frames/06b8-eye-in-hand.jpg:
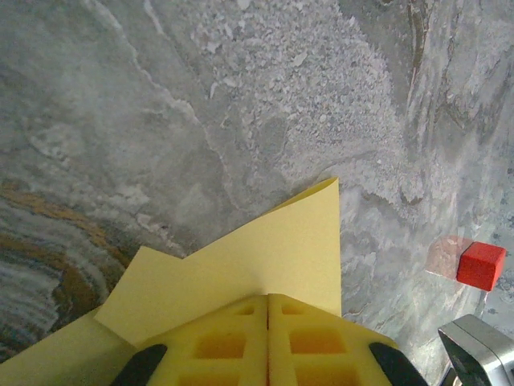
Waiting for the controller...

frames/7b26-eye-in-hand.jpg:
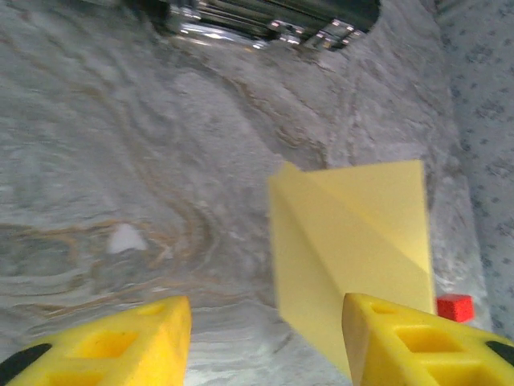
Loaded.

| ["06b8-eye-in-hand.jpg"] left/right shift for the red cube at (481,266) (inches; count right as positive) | +8 |
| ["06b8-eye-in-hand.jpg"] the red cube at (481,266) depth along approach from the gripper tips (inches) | 7 |
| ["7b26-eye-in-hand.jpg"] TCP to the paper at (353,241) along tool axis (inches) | 3 |
